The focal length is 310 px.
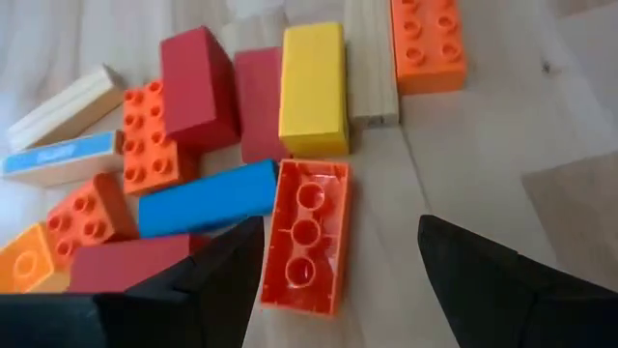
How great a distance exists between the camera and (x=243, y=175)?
155 mm

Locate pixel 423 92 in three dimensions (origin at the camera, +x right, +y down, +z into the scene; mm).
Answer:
(58, -44, 161)

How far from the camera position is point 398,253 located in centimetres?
14.3

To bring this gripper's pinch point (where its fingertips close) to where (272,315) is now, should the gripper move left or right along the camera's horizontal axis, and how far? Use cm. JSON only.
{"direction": "left", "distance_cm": 2.8}

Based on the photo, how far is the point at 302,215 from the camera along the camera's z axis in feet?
0.456

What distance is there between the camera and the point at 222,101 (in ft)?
0.535

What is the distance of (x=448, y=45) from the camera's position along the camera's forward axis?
14.6cm

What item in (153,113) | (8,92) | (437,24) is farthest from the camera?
(8,92)

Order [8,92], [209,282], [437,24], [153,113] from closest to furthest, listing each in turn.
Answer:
1. [209,282]
2. [437,24]
3. [153,113]
4. [8,92]

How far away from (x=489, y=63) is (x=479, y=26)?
2.4 cm

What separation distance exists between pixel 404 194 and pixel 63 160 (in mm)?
181

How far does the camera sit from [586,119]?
144 millimetres

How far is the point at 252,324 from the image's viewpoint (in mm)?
147

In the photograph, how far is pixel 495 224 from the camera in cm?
13.9

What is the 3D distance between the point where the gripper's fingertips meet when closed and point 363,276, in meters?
0.046

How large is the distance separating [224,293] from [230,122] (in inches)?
4.37

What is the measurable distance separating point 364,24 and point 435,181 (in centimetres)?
9.1

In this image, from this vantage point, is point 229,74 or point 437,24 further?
point 229,74

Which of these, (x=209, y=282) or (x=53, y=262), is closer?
(x=209, y=282)

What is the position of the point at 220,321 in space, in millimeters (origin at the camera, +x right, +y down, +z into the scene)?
(-20, 32, 70)

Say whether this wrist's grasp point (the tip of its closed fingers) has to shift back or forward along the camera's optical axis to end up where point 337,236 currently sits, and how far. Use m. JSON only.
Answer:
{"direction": "forward", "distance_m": 0.022}

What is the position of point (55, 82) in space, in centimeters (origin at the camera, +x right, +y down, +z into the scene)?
(-18.5, -6.8, 22.4)

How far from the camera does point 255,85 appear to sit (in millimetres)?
165

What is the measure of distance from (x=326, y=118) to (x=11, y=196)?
21.4 cm

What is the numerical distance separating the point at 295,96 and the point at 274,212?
0.177ft

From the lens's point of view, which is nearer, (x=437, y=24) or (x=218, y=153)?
(x=437, y=24)

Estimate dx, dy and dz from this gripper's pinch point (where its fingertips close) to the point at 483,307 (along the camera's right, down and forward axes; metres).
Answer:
(0.030, 0.012, -0.037)
